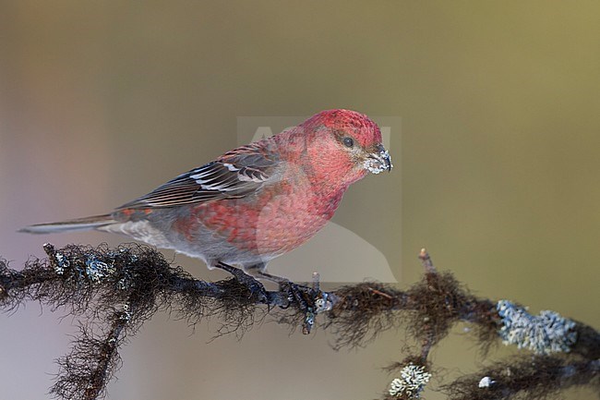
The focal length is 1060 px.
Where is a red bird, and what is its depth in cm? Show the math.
Position in the image: (252, 196)
Edge pixels: (22, 229), (385, 151)
Size in pixels = √((385 − 22)² + (229 − 151)²) = 371 px
True size ≈ 21.0 cm
Distance from the camera = focal length × true size / size in pixels = 1060 × 21.0 / 371 = 60.0 cm
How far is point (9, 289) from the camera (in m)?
0.47
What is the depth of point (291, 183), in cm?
59.9
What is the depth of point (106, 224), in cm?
60.1
